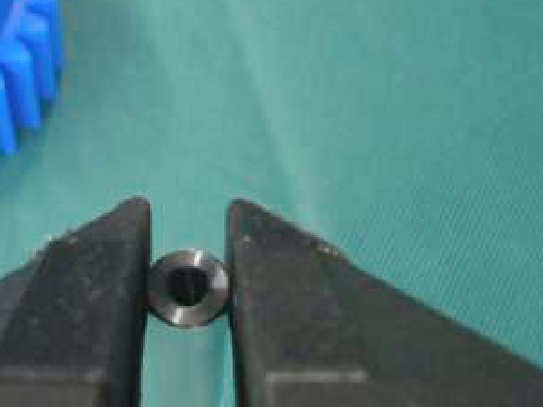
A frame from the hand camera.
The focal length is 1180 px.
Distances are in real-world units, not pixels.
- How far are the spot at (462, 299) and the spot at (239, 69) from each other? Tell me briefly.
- That's roughly 83 millimetres.
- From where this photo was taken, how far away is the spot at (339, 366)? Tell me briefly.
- About 100 millimetres from the camera.
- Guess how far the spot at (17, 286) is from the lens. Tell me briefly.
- It's roughly 115 millimetres from the lens.
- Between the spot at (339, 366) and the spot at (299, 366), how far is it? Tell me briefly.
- Around 4 millimetres.
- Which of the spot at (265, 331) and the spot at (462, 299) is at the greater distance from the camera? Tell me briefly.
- The spot at (462, 299) is the farther one.
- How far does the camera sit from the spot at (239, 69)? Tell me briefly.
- That's 310 millimetres.
